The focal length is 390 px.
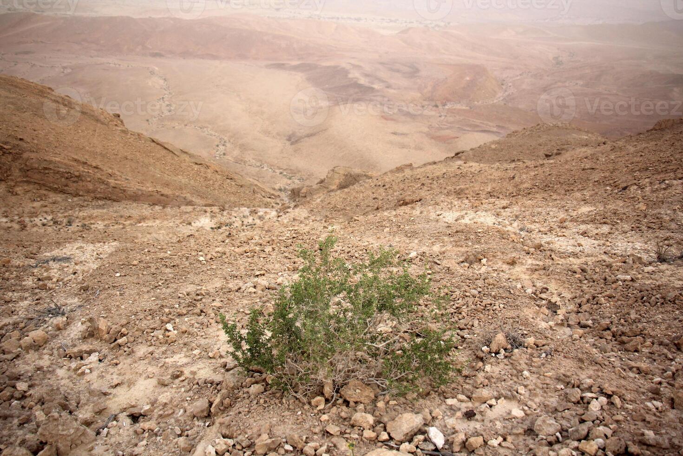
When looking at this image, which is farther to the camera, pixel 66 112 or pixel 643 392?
pixel 66 112

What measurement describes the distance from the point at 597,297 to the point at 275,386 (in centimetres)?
314

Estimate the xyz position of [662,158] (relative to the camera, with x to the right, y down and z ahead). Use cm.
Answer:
(520, -113, 631)

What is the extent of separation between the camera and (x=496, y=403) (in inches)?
108

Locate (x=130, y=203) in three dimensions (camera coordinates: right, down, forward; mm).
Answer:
(-4164, -491, 7691)

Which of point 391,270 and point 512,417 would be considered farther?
point 391,270

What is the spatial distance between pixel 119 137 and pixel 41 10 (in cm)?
6243

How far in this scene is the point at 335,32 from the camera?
62.1m

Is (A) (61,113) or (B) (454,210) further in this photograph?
(A) (61,113)

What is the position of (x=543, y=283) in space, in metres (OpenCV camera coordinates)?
(2.17, 0.60, 4.18)

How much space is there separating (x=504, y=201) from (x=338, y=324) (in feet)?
14.8

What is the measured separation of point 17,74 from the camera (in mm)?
31141

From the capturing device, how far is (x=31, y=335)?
3.85 metres

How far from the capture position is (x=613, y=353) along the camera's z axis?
305 centimetres

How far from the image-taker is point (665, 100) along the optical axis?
1146 inches

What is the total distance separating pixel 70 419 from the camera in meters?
2.76

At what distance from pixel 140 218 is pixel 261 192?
4605 millimetres

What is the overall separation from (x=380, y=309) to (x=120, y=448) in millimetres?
2113

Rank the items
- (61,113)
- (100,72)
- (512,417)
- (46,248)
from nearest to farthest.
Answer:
(512,417)
(46,248)
(61,113)
(100,72)

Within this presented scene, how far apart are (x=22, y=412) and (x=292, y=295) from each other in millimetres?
2142

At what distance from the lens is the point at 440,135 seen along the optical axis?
75.4 feet

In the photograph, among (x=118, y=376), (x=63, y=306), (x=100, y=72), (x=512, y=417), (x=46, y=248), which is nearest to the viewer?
(x=512, y=417)

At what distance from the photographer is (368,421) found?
261 centimetres
